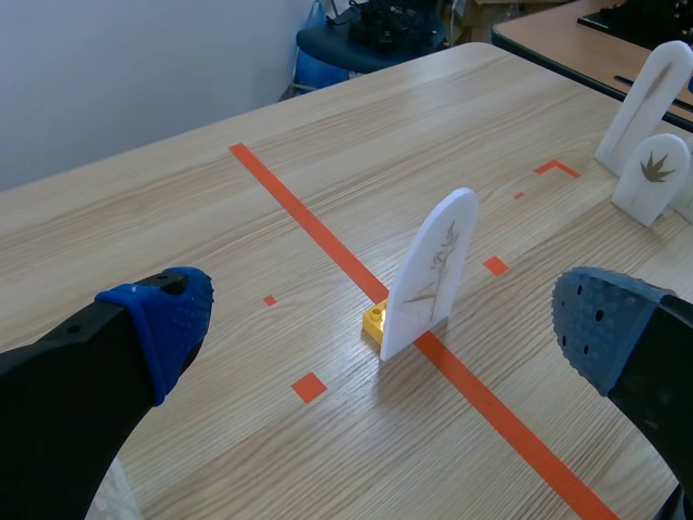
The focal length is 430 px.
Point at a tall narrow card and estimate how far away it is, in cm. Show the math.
Location: (650, 102)
Edge pixels: (627, 94), (662, 117)
Size in the image = √((662 − 627)² + (117 − 94)²) = 42 px
Real size ≈ 4.8 cm
Depth = focal length × real size ÷ size in the image = 430 × 4.8 ÷ 42 = 49.1 cm
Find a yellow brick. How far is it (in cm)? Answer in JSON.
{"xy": [375, 320], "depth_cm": 34.6}
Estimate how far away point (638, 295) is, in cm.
8.3
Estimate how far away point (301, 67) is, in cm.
176.3
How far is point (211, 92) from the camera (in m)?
1.45
